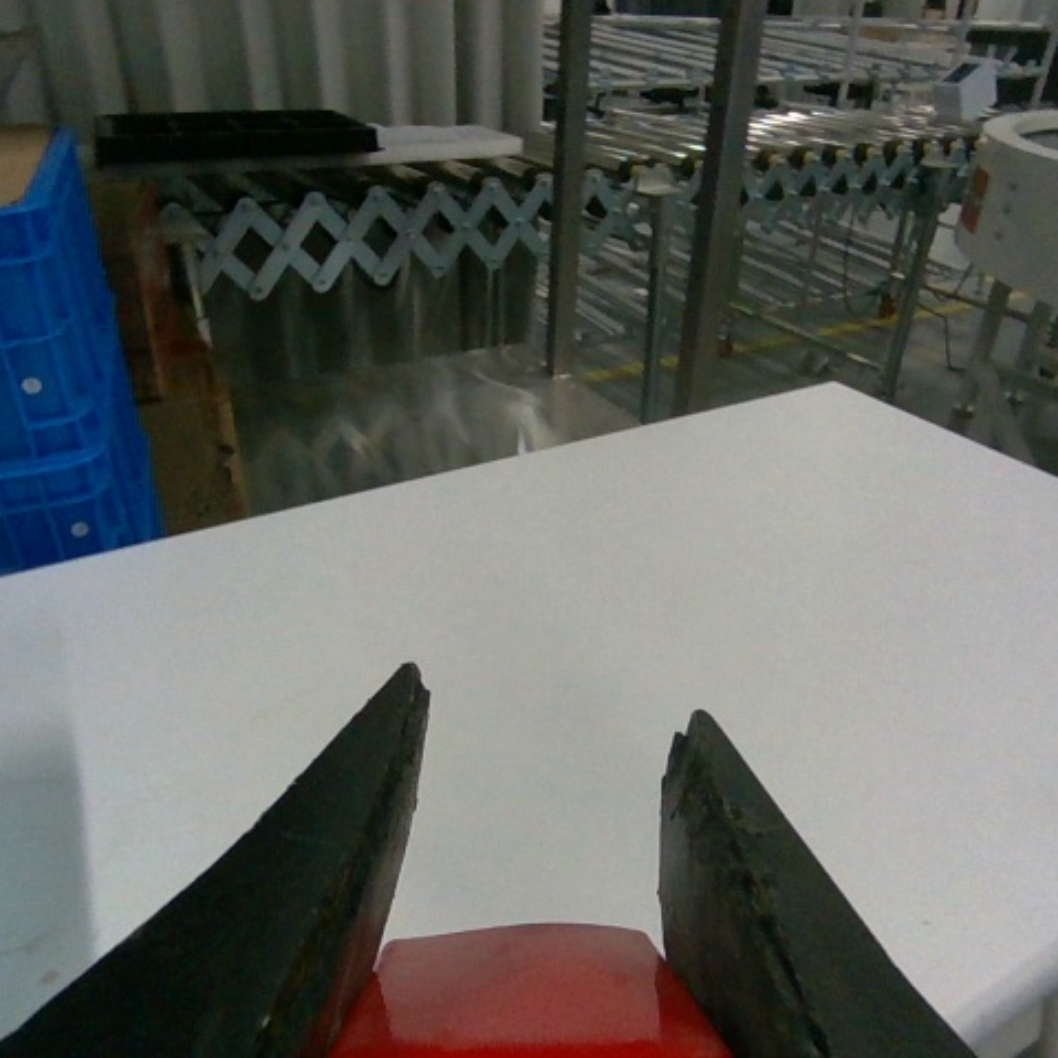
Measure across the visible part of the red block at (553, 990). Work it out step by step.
Physical size ≈ 2.6 cm
Edges: (364, 990), (686, 990)
Size in pixels = 686 - 364 = 322 px
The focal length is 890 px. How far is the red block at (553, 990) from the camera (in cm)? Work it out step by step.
Depth = focal length · physical size / size in pixels = 890 · 2.6 / 322 = 7.2 cm
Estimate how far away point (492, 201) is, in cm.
162.5
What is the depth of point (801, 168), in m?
1.95
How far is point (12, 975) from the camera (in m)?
0.33
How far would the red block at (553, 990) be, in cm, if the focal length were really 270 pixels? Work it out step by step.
Depth = focal length · physical size / size in pixels = 270 · 2.6 / 322 = 2.2 cm
